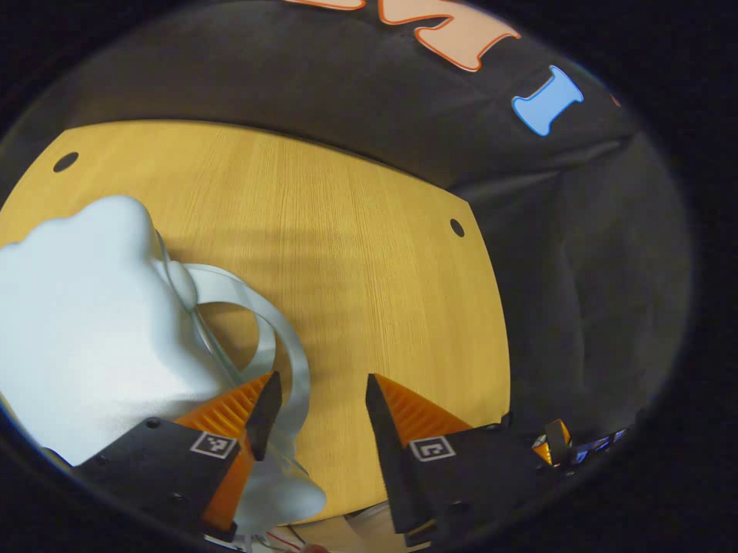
If I'm looking through this camera, how far away is the counter at [357, 269]?
Answer:
The depth is 31.5 centimeters.
Looking at this photo, what's the depth of pixel [480, 348]?
Answer:
About 42.4 centimeters from the camera.
Checking: how far is pixel [234, 263] from my camera right now?
Answer:
Around 22.5 centimeters.
At what distance from the camera does pixel [475, 405] appear?
Answer:
It's roughly 37.1 centimeters from the lens.
Which one's further back, pixel [450, 397] or pixel [384, 180]?
Answer:
Pixel [384, 180] sits farther back.
Where along the depth axis is pixel [187, 222], counting from the camera?
Answer:
20.7 centimeters.
What distance is pixel [278, 157] from the camera at?
Answer:
Looks like 30.8 centimeters.
